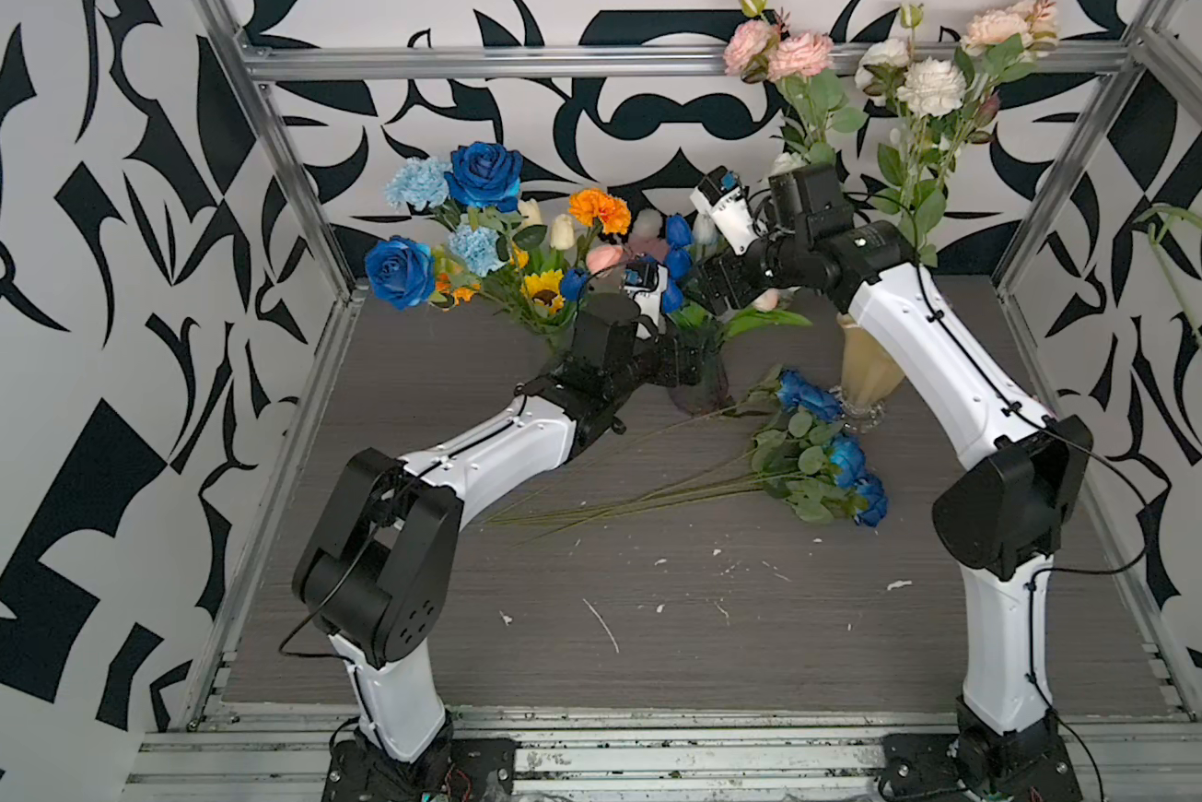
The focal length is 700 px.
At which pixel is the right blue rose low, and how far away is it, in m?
(846, 499), 0.932 m
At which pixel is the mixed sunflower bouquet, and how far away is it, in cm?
(463, 224), 66.8 cm
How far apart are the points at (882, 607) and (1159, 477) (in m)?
0.410
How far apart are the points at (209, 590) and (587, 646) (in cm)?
49.0
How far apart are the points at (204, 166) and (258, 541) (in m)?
0.509
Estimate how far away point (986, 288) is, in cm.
127.0
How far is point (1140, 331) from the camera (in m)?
0.953
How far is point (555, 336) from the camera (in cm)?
90.3
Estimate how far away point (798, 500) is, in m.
0.938
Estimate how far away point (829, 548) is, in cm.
93.0
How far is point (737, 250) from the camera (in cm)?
76.9
